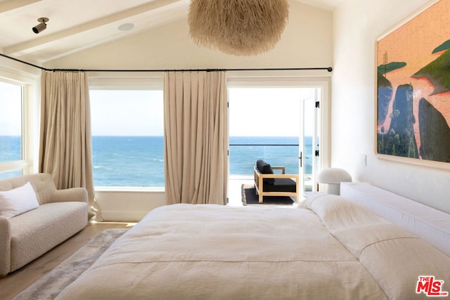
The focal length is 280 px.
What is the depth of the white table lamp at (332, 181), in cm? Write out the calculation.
Edges: (317, 181), (352, 181)
True size ≈ 35.7 cm
Apparent size = 352 − 317 = 35 px
Depth = focal length × true size / apparent size = 280 × 35.7 / 35 = 285.6 cm
